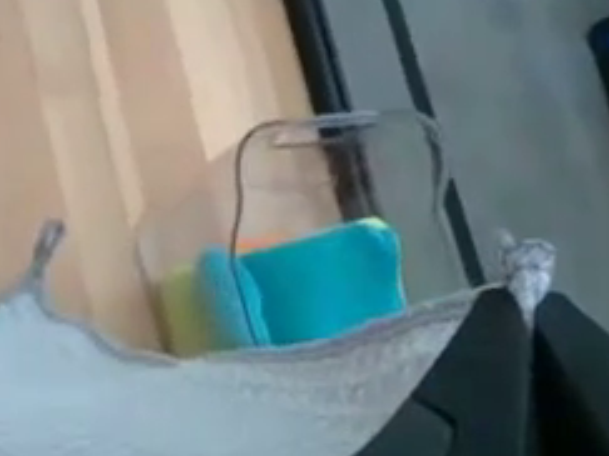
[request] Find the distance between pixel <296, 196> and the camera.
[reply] 54.7 cm
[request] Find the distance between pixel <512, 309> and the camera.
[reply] 9.1 cm
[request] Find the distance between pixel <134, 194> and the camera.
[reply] 47.1 cm
